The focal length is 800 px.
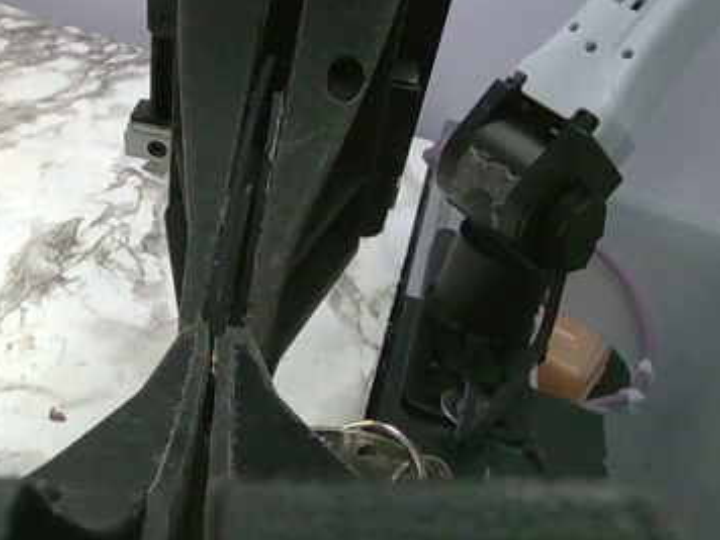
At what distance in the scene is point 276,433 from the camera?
94 millimetres

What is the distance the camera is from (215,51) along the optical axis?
163 millimetres

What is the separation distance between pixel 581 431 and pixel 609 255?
21.8cm

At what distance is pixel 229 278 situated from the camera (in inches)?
6.47

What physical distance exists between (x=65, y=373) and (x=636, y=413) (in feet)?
1.075

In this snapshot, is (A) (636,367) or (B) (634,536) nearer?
(B) (634,536)

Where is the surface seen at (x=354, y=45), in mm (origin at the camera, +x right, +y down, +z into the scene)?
(-1, -47, 164)

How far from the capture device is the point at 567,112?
41.1cm

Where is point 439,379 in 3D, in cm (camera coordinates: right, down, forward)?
(4.3, 6.1, 45.4)

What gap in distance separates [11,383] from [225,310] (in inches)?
9.96

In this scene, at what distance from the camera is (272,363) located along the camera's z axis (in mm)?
180

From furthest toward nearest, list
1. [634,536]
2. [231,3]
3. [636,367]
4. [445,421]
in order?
[636,367] > [445,421] > [231,3] > [634,536]

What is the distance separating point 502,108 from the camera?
16.86 inches

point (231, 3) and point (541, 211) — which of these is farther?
point (541, 211)

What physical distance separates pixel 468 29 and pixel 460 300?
0.331 metres

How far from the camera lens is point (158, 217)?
51.8cm

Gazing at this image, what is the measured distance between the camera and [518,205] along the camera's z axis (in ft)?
1.356

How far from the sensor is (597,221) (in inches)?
17.01

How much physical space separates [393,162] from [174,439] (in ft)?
0.429

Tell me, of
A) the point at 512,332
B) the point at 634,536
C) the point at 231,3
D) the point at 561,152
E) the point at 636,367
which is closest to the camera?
the point at 634,536

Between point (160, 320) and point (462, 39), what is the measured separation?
1.371ft

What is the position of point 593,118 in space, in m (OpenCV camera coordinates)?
(0.114, -0.075, 0.407)
